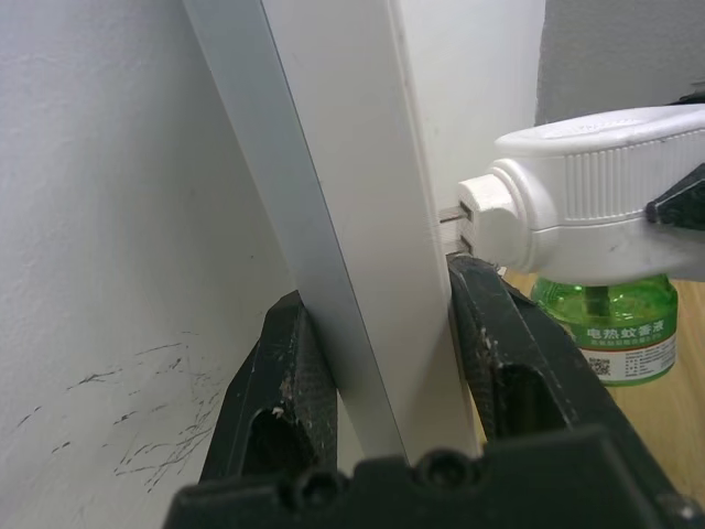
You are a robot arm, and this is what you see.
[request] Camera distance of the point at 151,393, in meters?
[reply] About 0.125 meters from the camera.
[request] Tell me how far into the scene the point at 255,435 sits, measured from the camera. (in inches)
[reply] It's about 2.5 inches away.
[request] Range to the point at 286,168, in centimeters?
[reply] 7.0 centimeters from the camera.
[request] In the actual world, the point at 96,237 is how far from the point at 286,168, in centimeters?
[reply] Close to 6.2 centimeters.
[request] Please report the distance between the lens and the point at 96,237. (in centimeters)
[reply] The camera is 10.4 centimeters from the point at 96,237.
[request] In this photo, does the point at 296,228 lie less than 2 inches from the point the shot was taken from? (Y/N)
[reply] N
